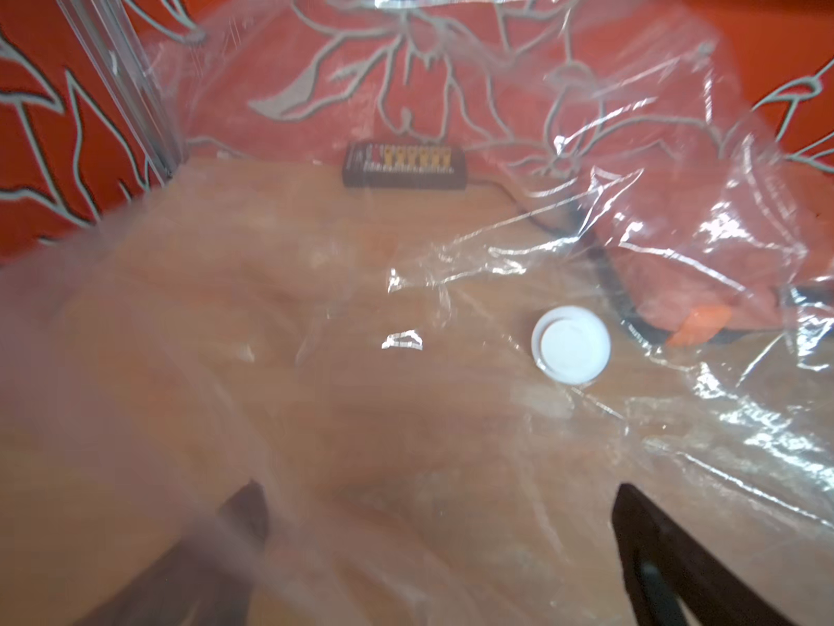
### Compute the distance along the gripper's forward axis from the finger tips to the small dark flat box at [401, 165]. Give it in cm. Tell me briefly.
Still 36.6 centimetres.

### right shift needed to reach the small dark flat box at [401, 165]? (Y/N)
N

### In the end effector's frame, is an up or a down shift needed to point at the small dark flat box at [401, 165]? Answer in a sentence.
It's up.

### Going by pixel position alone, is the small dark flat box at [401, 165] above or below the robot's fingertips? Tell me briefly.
The small dark flat box at [401, 165] appears above the robot's fingertips in the photo.

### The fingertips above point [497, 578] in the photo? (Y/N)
Y.

